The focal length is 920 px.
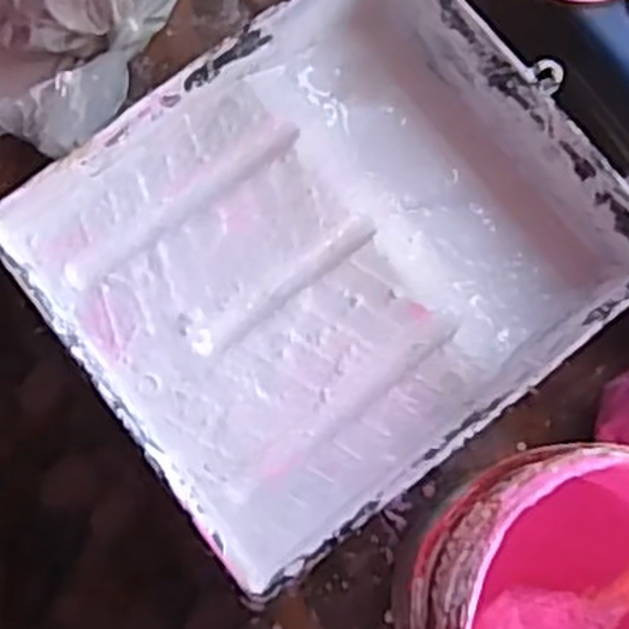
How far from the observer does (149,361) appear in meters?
0.583

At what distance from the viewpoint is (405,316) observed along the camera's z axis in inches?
23.99

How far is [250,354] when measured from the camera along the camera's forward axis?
593 millimetres

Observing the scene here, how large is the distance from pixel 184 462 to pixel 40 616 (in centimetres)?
82.9

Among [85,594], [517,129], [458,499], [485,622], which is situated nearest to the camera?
[458,499]

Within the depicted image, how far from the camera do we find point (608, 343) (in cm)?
63.5

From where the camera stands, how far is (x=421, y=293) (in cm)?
61.9

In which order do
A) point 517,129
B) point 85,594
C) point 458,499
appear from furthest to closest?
1. point 85,594
2. point 517,129
3. point 458,499

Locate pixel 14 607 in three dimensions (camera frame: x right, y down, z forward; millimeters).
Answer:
(-416, 406, 1282)

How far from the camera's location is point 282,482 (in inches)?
22.96

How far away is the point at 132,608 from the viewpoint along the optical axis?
128.1 cm

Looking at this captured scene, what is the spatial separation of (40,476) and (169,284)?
80.1 centimetres

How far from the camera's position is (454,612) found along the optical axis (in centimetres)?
43.3

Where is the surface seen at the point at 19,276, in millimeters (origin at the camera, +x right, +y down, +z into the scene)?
(-182, -23, 559)

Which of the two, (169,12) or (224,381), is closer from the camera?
(224,381)

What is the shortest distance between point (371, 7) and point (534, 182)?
172 mm

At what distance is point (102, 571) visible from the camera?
4.188 feet

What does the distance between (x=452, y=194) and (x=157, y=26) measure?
0.244 m

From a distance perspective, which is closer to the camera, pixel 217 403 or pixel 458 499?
pixel 458 499

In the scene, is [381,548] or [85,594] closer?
[381,548]

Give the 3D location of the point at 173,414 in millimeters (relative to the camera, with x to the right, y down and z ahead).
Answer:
(-89, 63, 578)

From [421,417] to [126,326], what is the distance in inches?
7.76

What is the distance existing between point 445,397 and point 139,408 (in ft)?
0.640
